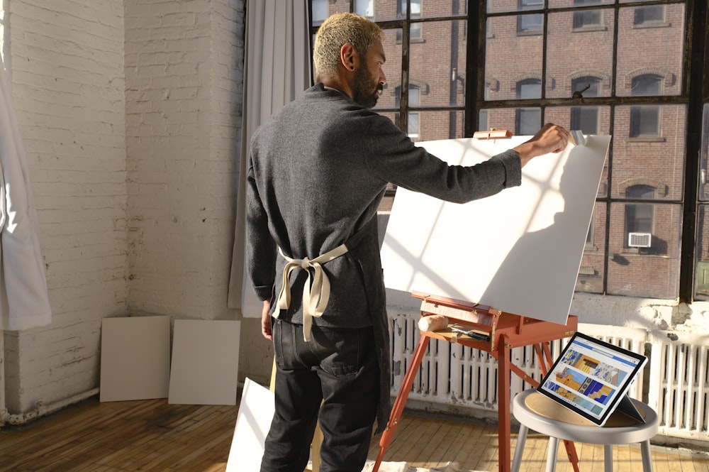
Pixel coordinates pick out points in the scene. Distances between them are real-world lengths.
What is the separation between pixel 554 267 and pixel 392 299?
1.62 meters

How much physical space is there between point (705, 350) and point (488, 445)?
3.40ft

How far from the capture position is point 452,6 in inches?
132

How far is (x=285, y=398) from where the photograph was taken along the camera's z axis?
1.77 m

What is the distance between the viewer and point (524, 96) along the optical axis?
10.6 ft

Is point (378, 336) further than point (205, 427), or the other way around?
point (205, 427)

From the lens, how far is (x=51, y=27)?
10.6ft

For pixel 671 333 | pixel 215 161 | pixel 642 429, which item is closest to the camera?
pixel 642 429

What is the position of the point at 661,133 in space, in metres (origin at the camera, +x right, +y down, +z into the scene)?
(1.42, -0.47, 3.02)

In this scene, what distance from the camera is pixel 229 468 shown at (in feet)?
8.52

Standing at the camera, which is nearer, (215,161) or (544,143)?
(544,143)

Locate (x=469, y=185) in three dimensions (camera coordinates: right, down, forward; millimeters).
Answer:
(290, -127, 1641)

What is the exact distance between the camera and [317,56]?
1.68 m

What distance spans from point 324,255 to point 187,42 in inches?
92.2

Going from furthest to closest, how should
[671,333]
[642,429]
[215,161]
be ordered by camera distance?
1. [215,161]
2. [671,333]
3. [642,429]

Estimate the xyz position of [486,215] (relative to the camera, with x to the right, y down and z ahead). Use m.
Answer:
(0.46, -0.07, 2.25)

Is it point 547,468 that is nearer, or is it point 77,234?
point 547,468

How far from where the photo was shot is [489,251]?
2197 millimetres

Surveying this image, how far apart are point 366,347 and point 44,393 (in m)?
2.34

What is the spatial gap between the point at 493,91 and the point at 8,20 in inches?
91.6

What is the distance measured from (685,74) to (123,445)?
306cm

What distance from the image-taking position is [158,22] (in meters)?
3.59

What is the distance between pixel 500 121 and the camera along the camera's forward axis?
3.30 metres
